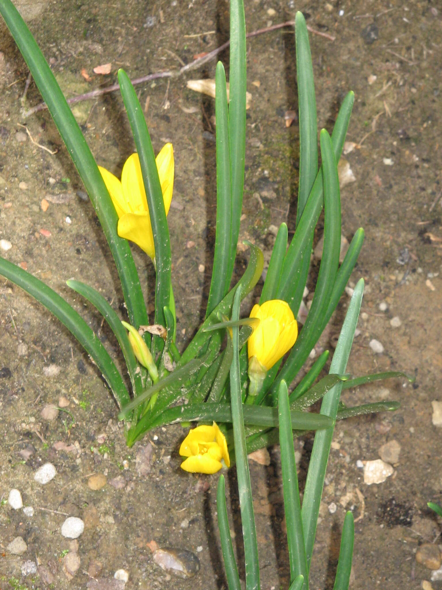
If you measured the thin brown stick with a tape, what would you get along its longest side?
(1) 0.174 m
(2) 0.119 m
1

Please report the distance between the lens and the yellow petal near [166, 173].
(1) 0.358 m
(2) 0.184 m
1

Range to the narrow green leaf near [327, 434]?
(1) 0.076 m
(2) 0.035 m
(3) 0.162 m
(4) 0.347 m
4

